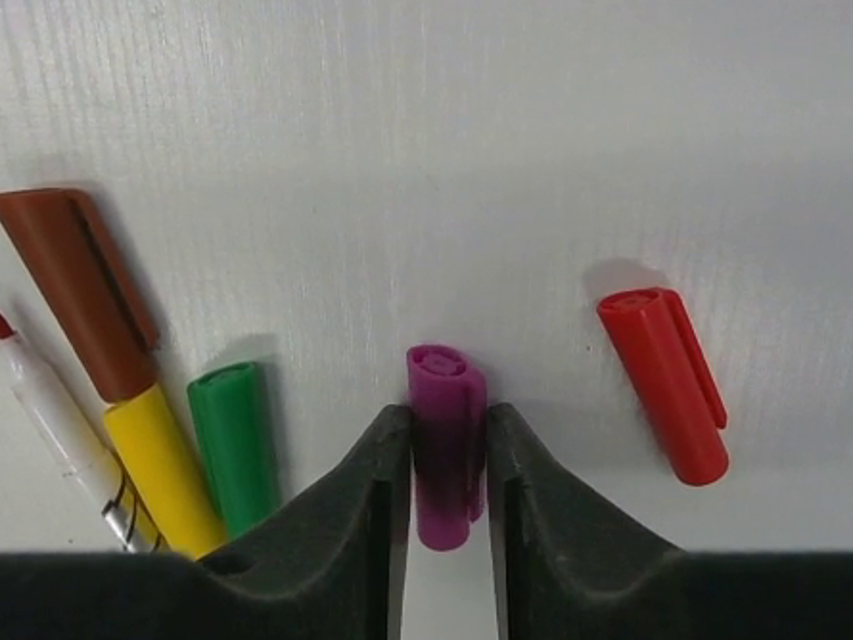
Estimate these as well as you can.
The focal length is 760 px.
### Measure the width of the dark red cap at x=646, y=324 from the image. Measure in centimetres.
Around 1.4 cm, I'd say.

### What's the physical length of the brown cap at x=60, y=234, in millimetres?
My estimate is 39 mm.

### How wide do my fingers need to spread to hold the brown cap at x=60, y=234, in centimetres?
Approximately 1.5 cm.

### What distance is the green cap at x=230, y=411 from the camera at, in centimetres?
That's 14.1 cm.

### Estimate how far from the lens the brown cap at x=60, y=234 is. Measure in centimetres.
Roughly 12.8 cm.

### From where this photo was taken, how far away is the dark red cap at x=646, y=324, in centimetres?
It's 13.2 cm away.

